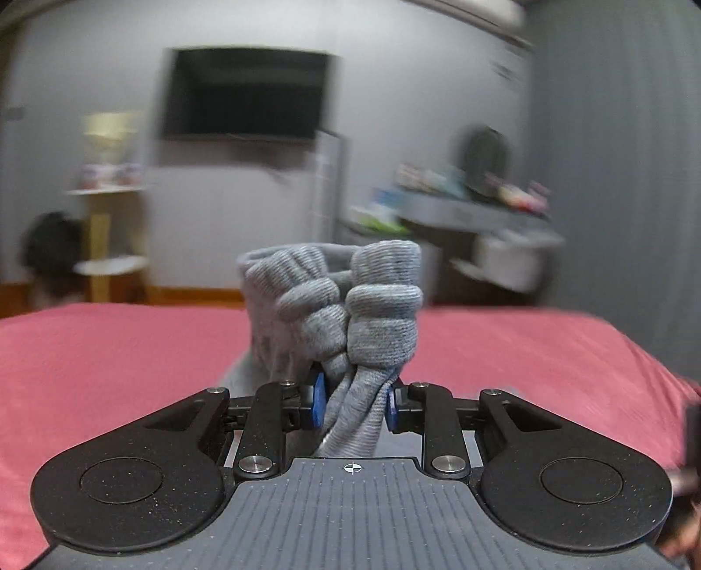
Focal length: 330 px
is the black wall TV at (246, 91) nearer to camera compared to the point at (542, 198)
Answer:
yes
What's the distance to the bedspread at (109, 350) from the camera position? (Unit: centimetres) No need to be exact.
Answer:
43 cm
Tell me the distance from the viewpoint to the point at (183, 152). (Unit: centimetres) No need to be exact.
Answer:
158 cm
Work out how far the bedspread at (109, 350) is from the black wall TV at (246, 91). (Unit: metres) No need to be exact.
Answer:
1.59 m
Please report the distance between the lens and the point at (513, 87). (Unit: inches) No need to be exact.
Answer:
70 in
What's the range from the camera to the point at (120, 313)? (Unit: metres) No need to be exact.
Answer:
0.55 m
